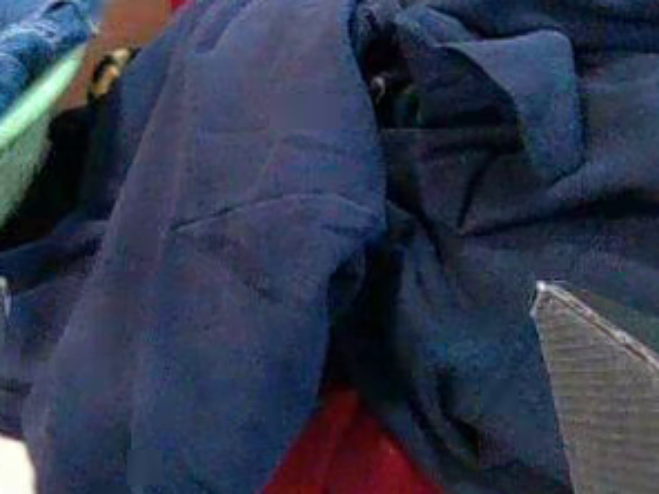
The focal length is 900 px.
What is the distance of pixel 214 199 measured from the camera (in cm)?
34.2

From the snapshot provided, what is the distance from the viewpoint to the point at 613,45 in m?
0.366

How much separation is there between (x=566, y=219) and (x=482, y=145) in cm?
4.0

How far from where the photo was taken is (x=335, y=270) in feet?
1.058

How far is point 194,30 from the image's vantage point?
0.444 m

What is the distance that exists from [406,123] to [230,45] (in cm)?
8.7

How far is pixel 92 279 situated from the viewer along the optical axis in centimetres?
37.2

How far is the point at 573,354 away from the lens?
11.3 centimetres

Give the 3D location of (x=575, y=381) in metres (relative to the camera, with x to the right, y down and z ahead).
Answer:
(0.028, 0.016, 0.112)

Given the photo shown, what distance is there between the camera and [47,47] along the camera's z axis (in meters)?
0.383

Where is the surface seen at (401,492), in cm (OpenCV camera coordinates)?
(2.5, 9.0, 34.4)

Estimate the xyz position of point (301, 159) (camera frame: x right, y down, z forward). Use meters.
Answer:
(-0.011, -0.033, 0.334)

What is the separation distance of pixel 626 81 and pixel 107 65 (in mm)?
258

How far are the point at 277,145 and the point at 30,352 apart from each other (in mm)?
142

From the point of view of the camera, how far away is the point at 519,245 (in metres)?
0.335

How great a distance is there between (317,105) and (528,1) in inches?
3.72

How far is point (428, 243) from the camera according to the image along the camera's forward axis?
34.9cm

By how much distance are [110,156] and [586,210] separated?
0.751 feet
